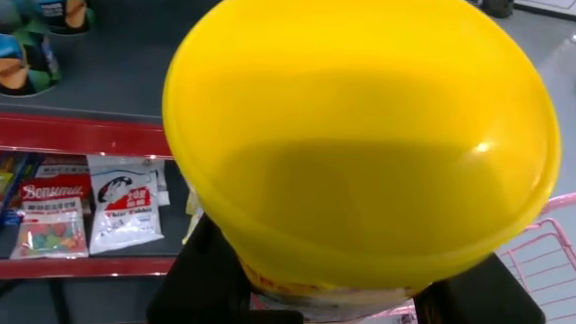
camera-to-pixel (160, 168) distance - 31 inches
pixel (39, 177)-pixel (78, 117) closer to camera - pixel (78, 117)
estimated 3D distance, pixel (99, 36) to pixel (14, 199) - 18 inches
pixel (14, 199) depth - 27 inches
